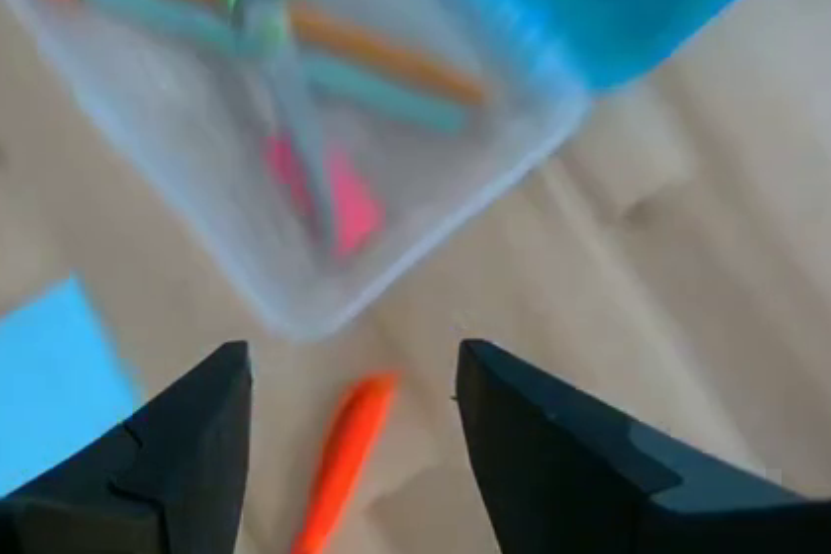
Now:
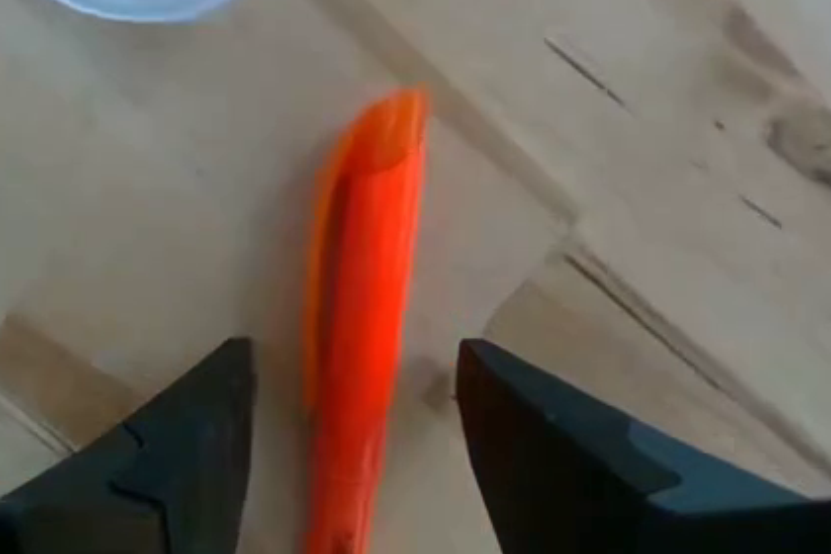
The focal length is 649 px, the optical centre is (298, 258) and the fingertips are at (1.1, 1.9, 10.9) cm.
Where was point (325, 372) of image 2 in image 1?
[314, 497]
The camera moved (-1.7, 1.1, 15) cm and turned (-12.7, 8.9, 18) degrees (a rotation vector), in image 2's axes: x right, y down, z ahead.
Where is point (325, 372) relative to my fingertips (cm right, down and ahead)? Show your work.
Match in image 1: (314, 497)
Lens distortion: small
Without the rotation = (314, 497) rotated by (12.7, -8.9, -18) degrees = (264, 345)
Parallax in x = 264 − 325 = -61 px
Pixels from centre = 264 − 298 = -34 px
Depth = (focal length × move right − pixels from centre × move ahead) ÷ parallax = (649 × (-1.7) − (-34) × 15) ÷ (-61) = (-1103.3 − (-510)) ÷ (-61) = -593.3 ÷ (-61) = 9.7 cm
Right of the camera = (x − centre x) × depth ÷ focal length = (325 − 298) × 9.7 ÷ 649 = 0.4 cm
Down from the camera = (y − centre y) × depth ÷ focal length = (372 − 258) × 9.7 ÷ 649 = 1.7 cm
Offset = (right, down, depth) − fingertips = (0.4, 1.7, 9.7) − (1.1, 1.9, 10.9) = (-0.7, -0.2, -1.2) cm
If I closed now, would that point be between the fingertips? yes
